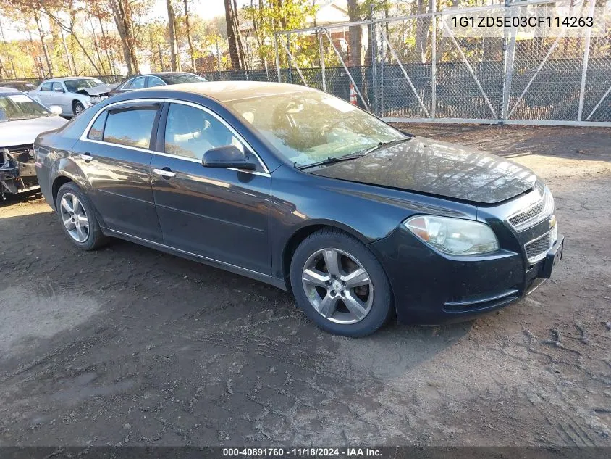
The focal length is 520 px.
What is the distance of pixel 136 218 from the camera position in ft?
15.6

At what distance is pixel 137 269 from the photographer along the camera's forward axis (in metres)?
5.08

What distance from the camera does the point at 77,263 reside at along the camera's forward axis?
533 cm

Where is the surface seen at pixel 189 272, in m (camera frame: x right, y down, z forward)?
(-1.11, 0.41, 4.92)

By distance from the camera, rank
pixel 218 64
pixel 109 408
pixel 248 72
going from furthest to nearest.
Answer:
pixel 218 64
pixel 248 72
pixel 109 408

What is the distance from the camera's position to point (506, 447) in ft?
8.29

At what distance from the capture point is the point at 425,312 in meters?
3.24

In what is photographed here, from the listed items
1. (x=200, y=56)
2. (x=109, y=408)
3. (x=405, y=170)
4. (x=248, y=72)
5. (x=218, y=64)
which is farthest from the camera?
(x=200, y=56)

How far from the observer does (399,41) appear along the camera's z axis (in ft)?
44.5

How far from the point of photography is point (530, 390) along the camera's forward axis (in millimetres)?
2917

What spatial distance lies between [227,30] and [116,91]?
22.4 feet

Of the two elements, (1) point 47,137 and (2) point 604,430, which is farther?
(1) point 47,137

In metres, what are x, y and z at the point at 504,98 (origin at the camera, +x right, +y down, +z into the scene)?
(4.39, -2.89, 11.35)

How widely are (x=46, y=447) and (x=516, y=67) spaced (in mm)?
11221

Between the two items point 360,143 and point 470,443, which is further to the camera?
point 360,143

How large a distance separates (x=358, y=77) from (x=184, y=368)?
38.3 feet

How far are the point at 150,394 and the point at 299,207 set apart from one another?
1508mm

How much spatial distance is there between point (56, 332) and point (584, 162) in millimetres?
7685

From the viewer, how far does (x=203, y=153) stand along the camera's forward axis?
4044mm

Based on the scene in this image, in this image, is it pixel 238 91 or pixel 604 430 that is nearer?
pixel 604 430

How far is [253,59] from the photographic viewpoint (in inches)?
1009

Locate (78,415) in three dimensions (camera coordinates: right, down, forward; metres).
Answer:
(-1.32, 1.08, 3.00)

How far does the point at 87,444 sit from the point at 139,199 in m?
2.37
